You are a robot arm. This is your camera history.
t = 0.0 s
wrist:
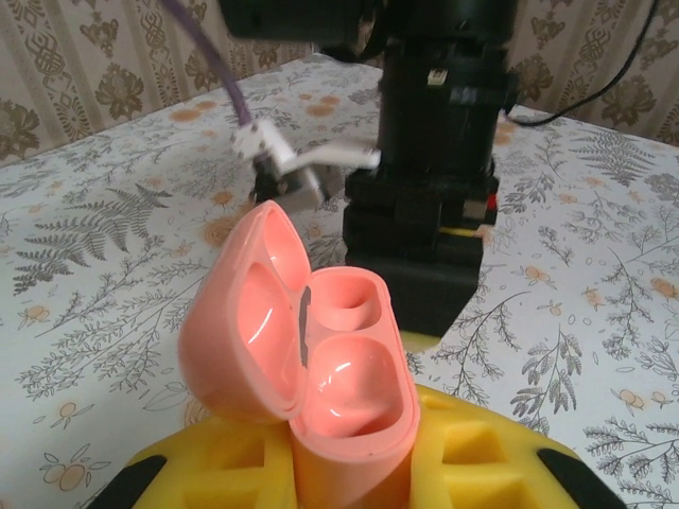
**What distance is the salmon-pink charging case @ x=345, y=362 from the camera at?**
8.0 centimeters

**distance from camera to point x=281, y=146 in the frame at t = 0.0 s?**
21.3 centimeters

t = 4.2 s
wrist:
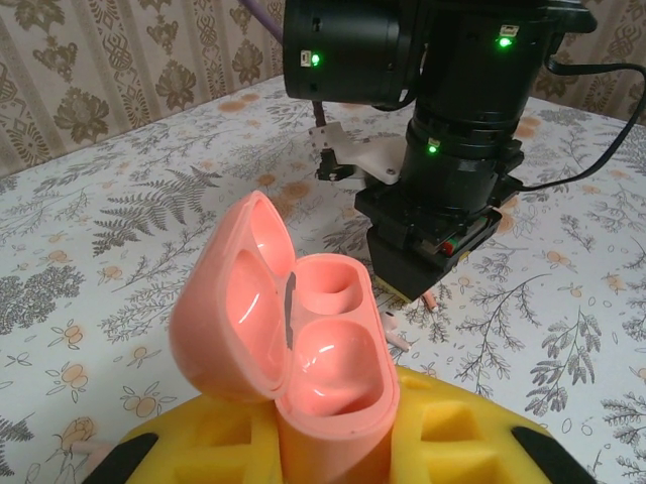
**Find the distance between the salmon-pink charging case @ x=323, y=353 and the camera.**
7.9 centimeters

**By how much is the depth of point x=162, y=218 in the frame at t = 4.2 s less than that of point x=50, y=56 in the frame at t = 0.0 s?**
8.2 centimeters

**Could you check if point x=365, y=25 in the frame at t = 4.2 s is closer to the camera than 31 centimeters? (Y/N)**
Y

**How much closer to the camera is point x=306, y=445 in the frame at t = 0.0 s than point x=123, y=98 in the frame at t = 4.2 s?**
47.7 centimeters

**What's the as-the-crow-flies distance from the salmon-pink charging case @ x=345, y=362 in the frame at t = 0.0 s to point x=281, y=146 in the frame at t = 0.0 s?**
15.7 centimeters

